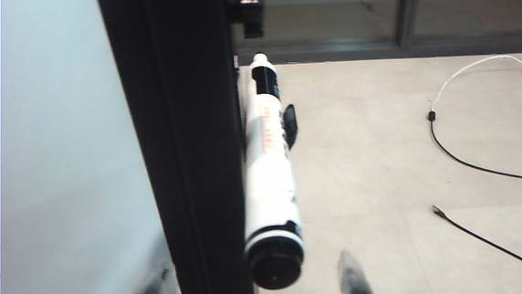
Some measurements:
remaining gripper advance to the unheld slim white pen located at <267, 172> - 38 millimetres
